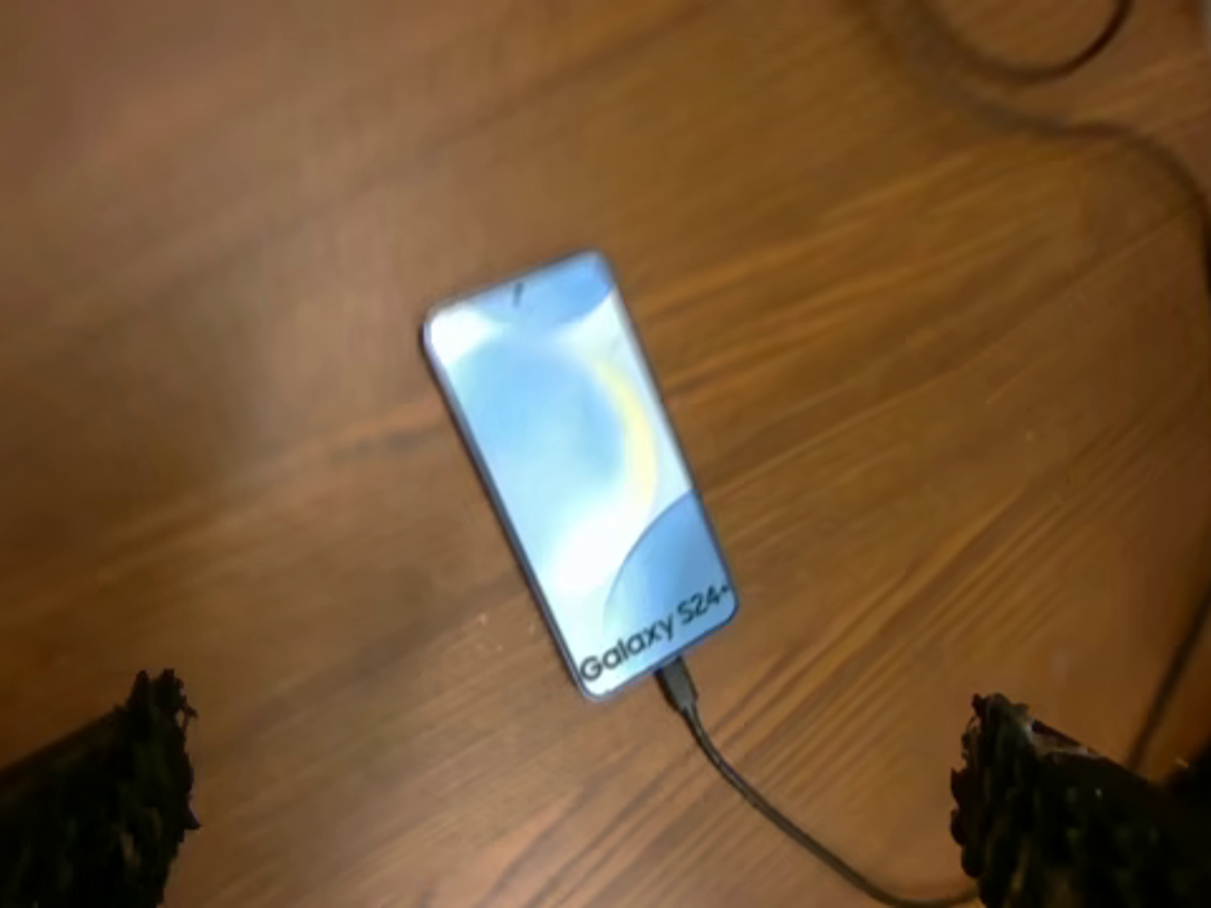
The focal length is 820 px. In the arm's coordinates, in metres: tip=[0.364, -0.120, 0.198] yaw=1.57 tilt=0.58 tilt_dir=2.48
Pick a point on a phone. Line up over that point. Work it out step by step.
Phone: pixel (536, 354)
Where the gripper would land: (363, 543)
Error right in the picture ≈ 0.058 m
Error up in the picture ≈ 0.067 m
Picture right, in the arm's axes = (cos(yaw), sin(yaw)) = (cos(1.57), sin(1.57)) = (0.001, 1.000)
Picture up, in the arm's axes = (-sin(yaw), cos(yaw)) = (-1.000, 0.001)
Move = error right * picture right + error up * picture up = 0.058 * (0.001, 1.000) + 0.067 * (-1.000, 0.001) = (-0.067, 0.058) m
Target = tip + move = (0.364, -0.120) + (-0.067, 0.058) = (0.297, -0.062) m
Distance to move = sqrt((-0.067)^2 + 0.058^2) = 0.089 m
Lined up to begin with (within 0.02 m)? 0.089 >= 0.02, so no
